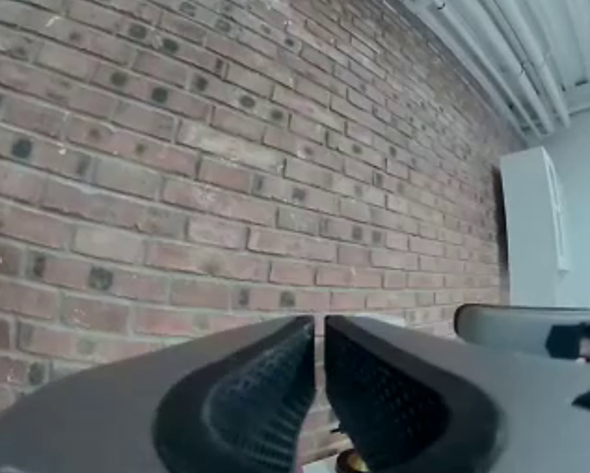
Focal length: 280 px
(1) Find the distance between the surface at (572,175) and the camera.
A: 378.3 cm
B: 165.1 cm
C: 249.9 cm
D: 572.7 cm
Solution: B: 165.1 cm
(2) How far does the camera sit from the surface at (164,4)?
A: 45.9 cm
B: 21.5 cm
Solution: A: 45.9 cm
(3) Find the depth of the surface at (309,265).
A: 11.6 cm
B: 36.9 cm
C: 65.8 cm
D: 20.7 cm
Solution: C: 65.8 cm
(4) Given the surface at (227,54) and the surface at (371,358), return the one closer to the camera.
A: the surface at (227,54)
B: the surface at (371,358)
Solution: B: the surface at (371,358)
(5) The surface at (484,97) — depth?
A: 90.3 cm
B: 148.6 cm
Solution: B: 148.6 cm
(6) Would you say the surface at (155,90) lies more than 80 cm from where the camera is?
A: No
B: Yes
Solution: A: No
